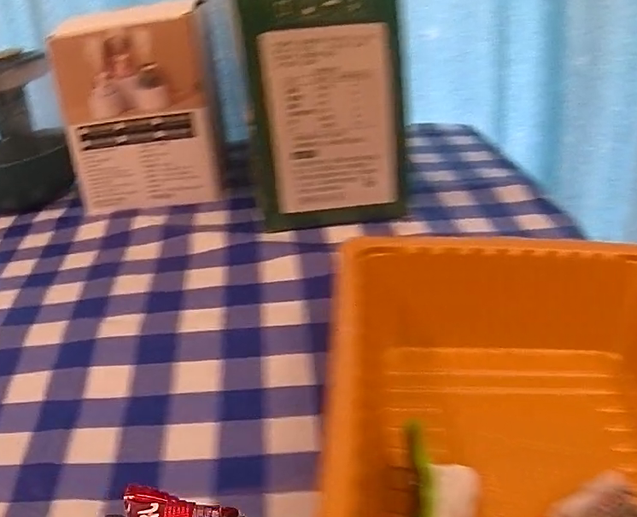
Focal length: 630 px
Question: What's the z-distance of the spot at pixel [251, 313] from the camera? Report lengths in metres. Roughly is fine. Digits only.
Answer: 0.43

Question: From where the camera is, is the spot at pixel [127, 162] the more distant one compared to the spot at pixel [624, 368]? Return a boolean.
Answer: True

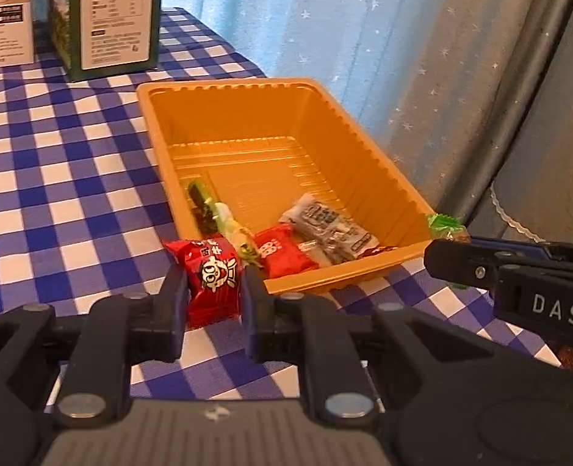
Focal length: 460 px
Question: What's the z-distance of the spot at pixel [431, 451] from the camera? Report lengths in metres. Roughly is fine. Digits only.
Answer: 0.06

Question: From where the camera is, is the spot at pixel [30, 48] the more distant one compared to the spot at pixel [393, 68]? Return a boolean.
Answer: False

